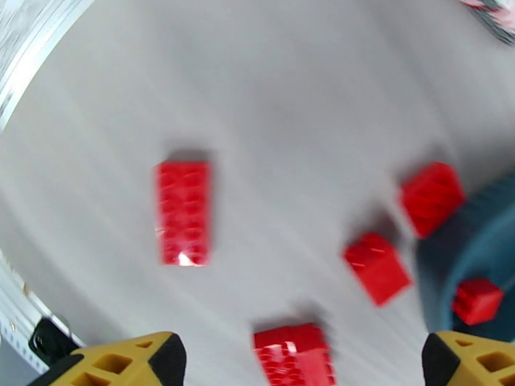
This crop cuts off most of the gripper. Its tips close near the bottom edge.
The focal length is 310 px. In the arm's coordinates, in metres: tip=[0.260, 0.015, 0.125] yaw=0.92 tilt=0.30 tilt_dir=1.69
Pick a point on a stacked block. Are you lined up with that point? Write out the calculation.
Stacked block: pixel (295, 358)
Where the gripper would land: (257, 234)
Error right in the image ≈ 0.022 m
Error up in the image ≈ -0.096 m
Image right, in the arm's axes = (cos(yaw), sin(yaw)) = (cos(0.92), sin(0.92)) = (0.606, 0.796)
Image up, in the arm's axes = (-sin(yaw), cos(yaw)) = (-0.796, 0.606)
Move = error right × image right + error up × image up = 0.022 × (0.606, 0.796) + (-0.096) × (-0.796, 0.606) = (0.090, -0.041) m
Goal = tip + move = (0.260, 0.015) + (0.090, -0.041) = (0.350, -0.026) m
Length of the move = √(0.090² + (-0.041)²) = 0.099 m
Lined up (within 0.02 m)? 0.099 ≥ 0.02, so no
